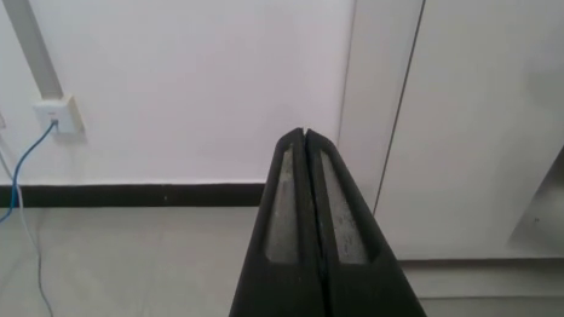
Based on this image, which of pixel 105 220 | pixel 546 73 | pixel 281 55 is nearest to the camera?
pixel 546 73

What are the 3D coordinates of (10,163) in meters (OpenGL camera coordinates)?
(-0.536, -0.011, -0.760)

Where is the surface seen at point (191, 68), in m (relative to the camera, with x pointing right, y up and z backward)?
(-0.154, 0.153, -0.666)

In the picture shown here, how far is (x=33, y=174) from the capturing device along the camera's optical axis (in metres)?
0.780

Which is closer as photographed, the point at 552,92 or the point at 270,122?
the point at 552,92

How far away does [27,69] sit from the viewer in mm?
647

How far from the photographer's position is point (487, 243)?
2.086ft

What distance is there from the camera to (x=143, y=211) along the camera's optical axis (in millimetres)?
837

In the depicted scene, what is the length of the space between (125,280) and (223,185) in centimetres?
25.6

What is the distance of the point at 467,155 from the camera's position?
1.667 ft

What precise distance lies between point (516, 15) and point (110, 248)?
0.753m

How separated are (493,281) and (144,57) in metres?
0.749

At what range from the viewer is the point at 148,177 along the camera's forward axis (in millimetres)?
798

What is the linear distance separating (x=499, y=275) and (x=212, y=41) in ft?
2.219

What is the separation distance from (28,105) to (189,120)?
0.929ft

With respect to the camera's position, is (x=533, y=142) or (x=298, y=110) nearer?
(x=533, y=142)

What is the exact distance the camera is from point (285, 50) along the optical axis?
0.656 metres

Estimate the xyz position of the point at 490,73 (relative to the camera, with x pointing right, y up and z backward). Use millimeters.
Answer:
(226, 93, -433)

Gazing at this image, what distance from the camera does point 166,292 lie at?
710 millimetres

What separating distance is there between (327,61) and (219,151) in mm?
269

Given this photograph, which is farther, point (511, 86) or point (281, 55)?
point (281, 55)

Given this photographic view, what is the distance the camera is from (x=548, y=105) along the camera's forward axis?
18.38 inches

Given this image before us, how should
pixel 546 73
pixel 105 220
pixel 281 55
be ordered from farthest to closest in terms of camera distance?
pixel 105 220 > pixel 281 55 > pixel 546 73
